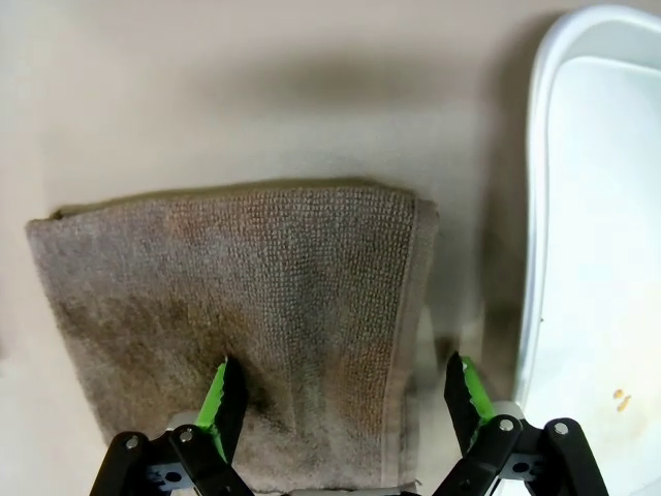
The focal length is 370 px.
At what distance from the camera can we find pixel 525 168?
0.124m

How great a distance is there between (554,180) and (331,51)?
93mm

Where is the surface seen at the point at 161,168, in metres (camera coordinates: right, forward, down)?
(-0.062, 0.127, -0.032)

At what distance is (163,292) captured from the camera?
0.423ft

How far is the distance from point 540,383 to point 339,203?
12.7cm

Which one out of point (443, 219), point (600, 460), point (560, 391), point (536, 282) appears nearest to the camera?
point (536, 282)

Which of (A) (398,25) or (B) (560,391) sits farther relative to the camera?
(B) (560,391)

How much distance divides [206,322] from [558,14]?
0.179m

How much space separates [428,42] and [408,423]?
146mm

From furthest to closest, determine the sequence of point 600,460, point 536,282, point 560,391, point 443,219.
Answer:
point 600,460, point 560,391, point 443,219, point 536,282

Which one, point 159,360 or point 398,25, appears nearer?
point 398,25

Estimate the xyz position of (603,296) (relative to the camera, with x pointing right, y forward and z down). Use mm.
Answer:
(122, 137, 18)

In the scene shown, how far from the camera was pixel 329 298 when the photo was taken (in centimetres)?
12.4

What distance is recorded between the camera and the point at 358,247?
0.117 meters

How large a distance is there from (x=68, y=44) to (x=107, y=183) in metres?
0.064

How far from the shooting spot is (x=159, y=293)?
0.129 metres

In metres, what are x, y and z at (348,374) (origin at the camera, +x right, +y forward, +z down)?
(0.006, 0.132, 0.043)

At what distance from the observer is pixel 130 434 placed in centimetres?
8.6

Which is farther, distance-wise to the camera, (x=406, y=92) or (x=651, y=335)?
(x=651, y=335)

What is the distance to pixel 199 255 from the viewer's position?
0.120 meters

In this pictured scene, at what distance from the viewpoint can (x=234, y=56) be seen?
0.114 meters

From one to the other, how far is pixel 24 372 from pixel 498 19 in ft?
0.963

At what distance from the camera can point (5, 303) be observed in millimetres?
149
